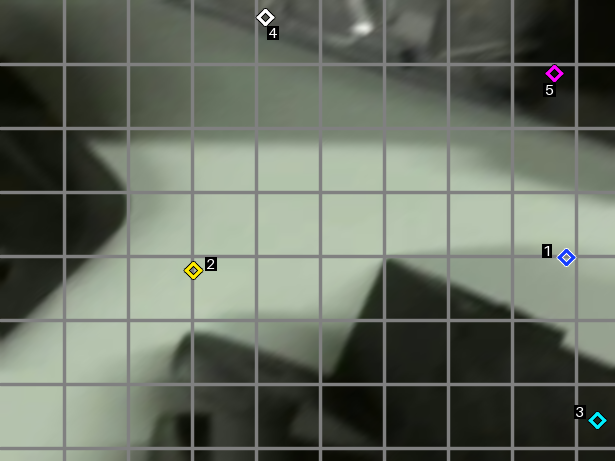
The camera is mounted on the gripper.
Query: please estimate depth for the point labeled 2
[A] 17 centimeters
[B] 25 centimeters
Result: A
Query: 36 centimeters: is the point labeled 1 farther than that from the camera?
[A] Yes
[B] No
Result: B
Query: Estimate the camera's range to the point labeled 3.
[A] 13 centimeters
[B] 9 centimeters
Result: A
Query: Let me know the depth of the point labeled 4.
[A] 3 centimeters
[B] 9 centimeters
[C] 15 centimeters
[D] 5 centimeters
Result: C
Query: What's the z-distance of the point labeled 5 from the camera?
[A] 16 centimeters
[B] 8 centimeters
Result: A
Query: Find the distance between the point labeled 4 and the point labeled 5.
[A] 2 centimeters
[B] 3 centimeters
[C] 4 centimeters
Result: C
